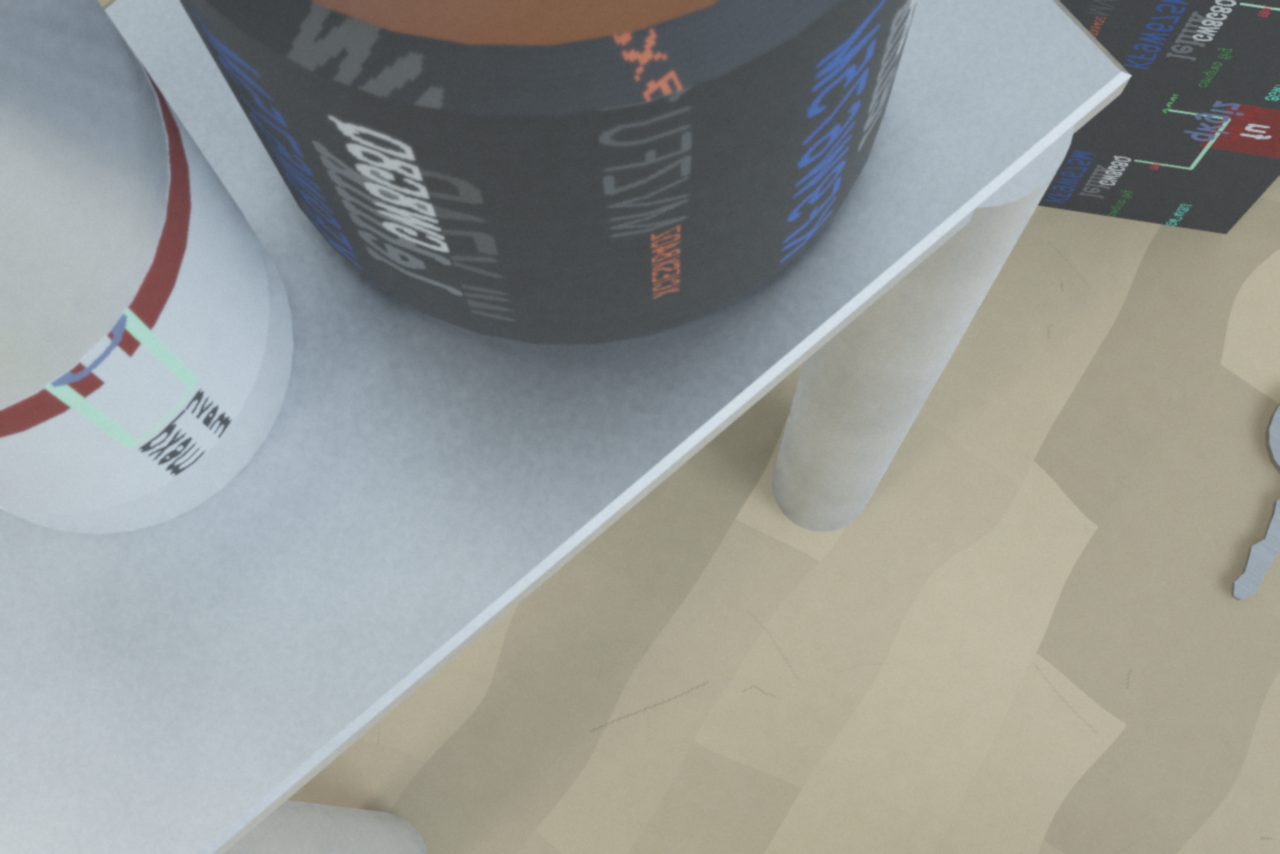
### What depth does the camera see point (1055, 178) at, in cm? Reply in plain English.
Depth: 48.7cm.

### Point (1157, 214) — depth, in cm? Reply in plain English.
50.0cm, roughly.

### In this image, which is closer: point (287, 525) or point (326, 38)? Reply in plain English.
Point (326, 38) is closer.

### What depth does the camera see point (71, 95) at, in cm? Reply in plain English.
Looks like 16.3cm.

